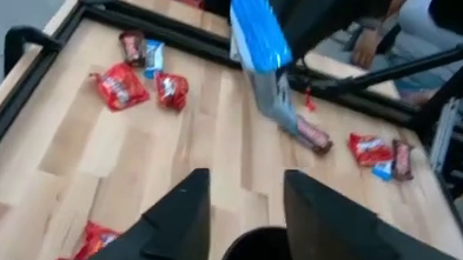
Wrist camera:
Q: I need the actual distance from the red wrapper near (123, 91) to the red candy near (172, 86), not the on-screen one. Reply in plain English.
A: Around 3.1 in.
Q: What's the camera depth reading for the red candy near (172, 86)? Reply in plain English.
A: Depth: 24.3 in.
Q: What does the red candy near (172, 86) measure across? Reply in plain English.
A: About 1.9 in across.
